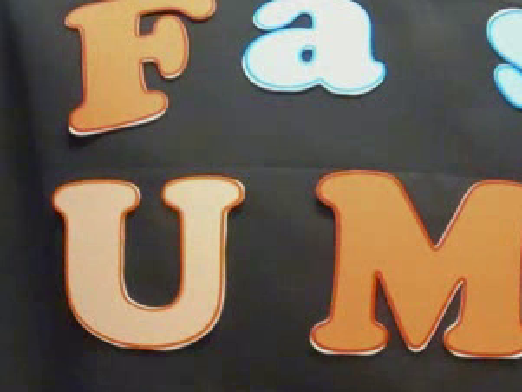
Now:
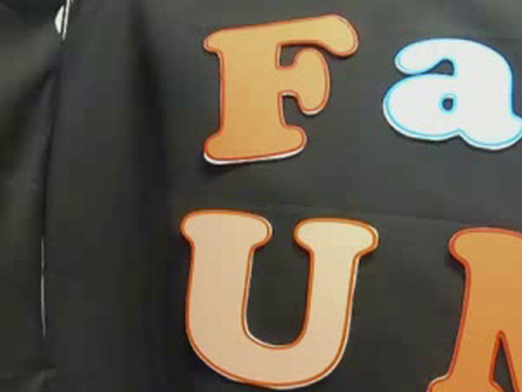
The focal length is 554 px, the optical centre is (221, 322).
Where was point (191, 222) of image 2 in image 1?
[62, 195]
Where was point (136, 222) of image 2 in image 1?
[11, 203]
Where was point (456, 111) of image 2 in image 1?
[316, 62]
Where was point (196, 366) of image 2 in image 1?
[83, 337]
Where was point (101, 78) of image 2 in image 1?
out of view
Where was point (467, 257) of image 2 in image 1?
[335, 201]
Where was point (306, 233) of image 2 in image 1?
[173, 193]
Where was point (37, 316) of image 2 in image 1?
out of view
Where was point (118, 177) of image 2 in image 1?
out of view
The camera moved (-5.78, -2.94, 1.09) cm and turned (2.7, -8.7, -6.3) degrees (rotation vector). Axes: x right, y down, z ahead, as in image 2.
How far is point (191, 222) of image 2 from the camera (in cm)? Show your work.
In image 1: (62, 195)
Lens distortion: too large to triangulate
Depth ~ 91.6 cm
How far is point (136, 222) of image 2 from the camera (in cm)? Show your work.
In image 1: (11, 203)
Lens distortion: too large to triangulate
Depth ~ 96.1 cm
